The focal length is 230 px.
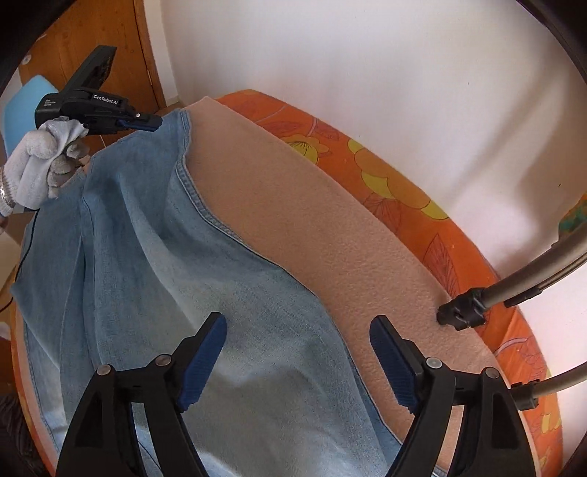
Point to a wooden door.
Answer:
(91,37)

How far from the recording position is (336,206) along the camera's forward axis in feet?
0.68

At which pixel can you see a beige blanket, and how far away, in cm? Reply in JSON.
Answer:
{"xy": [312, 235], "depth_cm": 19.4}

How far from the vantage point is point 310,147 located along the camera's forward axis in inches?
9.67

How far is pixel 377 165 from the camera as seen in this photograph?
23.0 cm

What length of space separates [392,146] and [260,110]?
21.5cm

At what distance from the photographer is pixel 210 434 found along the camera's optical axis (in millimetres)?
111

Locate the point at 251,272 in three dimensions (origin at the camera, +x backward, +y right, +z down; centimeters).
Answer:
(-16.6, -3.2, 1.4)

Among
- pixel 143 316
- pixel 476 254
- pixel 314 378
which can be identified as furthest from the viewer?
pixel 476 254

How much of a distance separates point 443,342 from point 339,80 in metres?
0.29

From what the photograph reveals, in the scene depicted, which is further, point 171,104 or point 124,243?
point 171,104

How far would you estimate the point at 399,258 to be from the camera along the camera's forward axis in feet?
0.60

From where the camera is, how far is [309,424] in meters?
0.12

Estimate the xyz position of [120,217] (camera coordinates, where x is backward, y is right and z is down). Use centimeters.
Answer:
(-19.3, -19.4, -3.9)

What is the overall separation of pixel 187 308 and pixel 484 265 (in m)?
0.28

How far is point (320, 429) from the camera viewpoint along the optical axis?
0.12 m

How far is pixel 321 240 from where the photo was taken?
0.630ft

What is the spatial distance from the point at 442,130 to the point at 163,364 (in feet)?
0.81

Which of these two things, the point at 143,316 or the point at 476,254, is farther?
the point at 476,254
